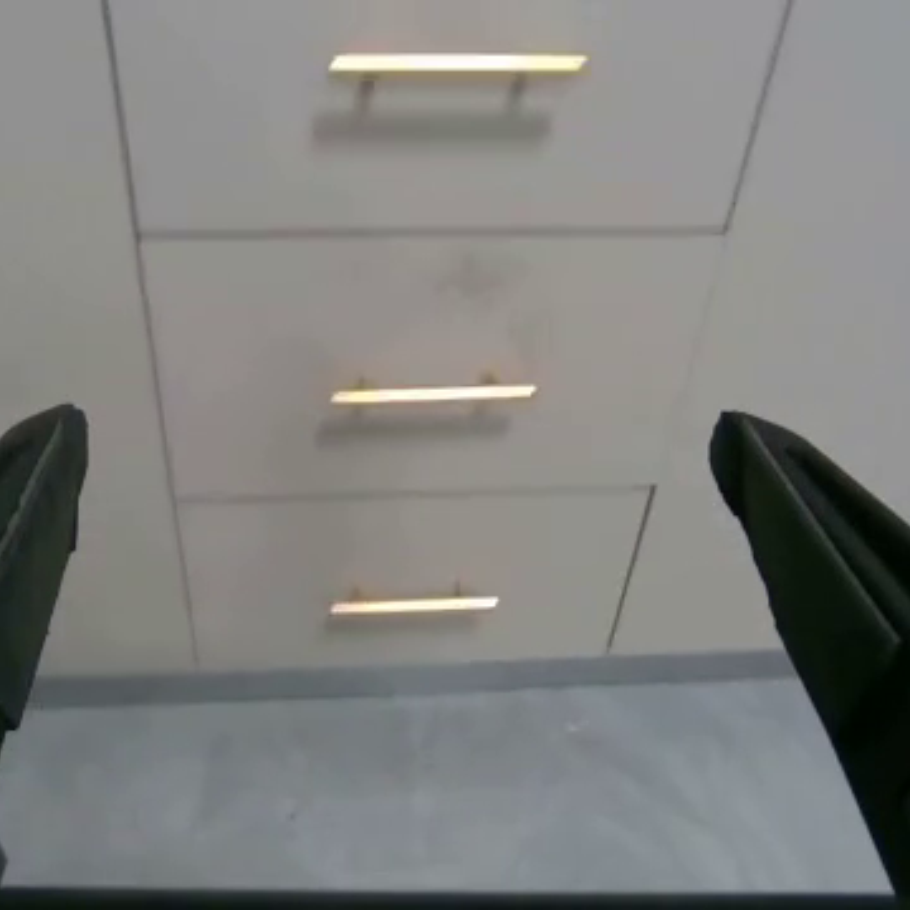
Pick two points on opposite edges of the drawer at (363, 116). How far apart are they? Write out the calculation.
Actual size: about 41.0 cm
Opposite edges: (127, 116), (754, 116)
Size in pixels = 754 - 127 = 627 px
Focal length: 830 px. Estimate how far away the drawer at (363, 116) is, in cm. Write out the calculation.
Depth = focal length * actual size / size in pixels = 830 * 41.0 / 627 = 54.3 cm
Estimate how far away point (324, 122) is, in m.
0.524
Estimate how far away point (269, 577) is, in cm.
76.7
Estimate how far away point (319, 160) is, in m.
0.539
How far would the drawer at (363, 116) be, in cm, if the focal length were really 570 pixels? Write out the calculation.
Depth = focal length * actual size / size in pixels = 570 * 41.0 / 627 = 37.3 cm
